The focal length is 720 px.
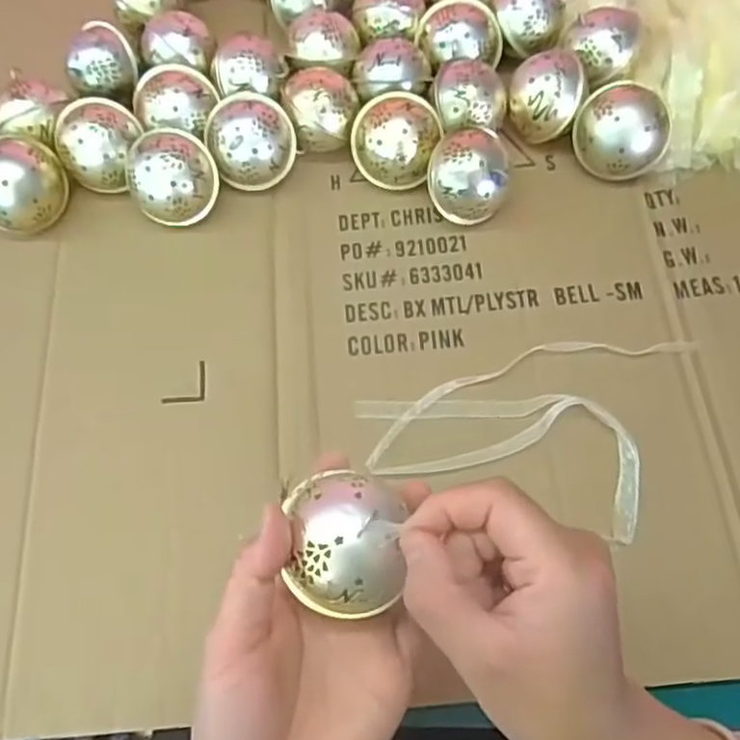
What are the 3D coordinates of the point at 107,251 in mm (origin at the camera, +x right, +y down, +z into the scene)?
(-180, -81, 494)

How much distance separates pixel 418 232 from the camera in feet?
1.620

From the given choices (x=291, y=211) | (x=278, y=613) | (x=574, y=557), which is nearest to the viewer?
(x=574, y=557)

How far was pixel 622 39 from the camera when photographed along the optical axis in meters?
0.486

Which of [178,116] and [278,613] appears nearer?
[278,613]

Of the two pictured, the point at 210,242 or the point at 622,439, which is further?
the point at 210,242

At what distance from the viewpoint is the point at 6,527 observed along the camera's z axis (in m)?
0.417

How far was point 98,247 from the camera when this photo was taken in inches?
19.49

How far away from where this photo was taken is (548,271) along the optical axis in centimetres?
47.4

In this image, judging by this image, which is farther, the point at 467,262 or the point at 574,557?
the point at 467,262

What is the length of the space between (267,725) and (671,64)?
486 millimetres

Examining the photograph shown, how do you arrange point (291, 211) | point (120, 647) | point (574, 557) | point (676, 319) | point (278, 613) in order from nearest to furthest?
point (574, 557) < point (278, 613) < point (120, 647) < point (676, 319) < point (291, 211)

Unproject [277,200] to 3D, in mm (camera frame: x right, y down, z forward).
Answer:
(-65, -119, 506)

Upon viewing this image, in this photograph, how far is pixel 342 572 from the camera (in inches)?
10.84

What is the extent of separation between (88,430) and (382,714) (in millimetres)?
255

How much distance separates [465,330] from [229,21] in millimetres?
336

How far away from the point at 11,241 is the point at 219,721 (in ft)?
1.220

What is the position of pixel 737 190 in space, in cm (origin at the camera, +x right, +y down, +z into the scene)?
(25.2, -12.3, 49.4)

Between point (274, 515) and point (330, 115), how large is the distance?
308mm

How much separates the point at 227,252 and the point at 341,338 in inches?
4.06

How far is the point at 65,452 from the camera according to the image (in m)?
0.437

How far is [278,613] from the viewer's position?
0.291m

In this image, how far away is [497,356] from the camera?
450 mm
